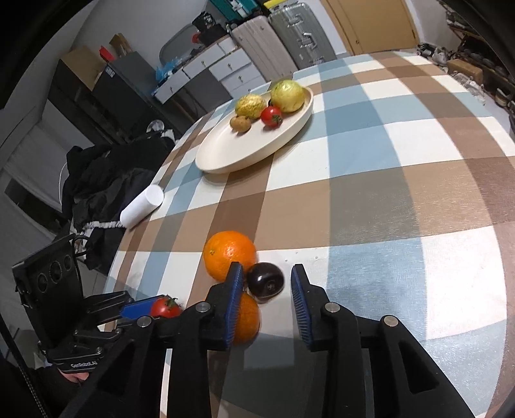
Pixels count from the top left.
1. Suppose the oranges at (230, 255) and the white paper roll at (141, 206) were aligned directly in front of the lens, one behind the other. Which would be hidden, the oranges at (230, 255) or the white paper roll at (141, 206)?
the white paper roll
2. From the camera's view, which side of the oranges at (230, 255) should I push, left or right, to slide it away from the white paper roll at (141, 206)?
left
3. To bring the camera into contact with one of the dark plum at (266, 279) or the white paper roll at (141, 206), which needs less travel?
the dark plum
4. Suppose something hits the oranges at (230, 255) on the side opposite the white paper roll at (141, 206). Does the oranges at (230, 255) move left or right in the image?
left
